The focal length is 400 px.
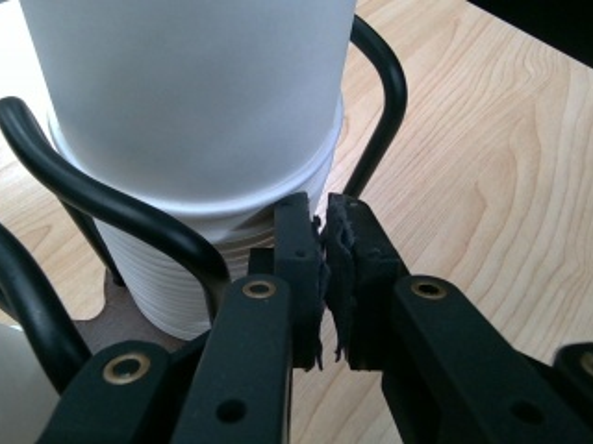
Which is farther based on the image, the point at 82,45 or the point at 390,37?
the point at 390,37

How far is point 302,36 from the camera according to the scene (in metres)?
0.065

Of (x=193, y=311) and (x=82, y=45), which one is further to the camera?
(x=193, y=311)

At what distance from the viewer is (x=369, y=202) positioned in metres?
0.244

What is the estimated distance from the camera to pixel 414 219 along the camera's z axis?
244 mm

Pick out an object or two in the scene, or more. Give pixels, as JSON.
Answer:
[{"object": "black wire holder", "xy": [108, 202]}]

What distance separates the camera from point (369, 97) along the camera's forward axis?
0.295 metres

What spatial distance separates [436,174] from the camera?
10.43 inches

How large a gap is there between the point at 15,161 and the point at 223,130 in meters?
0.209

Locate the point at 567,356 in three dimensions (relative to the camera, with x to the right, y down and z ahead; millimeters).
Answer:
(40, 20, 60)

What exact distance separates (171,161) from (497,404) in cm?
6.2

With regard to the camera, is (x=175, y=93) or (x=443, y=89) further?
(x=443, y=89)

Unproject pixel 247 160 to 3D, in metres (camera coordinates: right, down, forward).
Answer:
(-0.009, -0.012, 0.077)

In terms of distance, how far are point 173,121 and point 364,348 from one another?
0.189ft

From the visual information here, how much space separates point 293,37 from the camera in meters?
0.064

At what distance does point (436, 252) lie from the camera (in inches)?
9.22

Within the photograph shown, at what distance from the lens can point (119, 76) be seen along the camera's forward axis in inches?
2.38

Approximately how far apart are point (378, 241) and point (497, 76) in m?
0.314
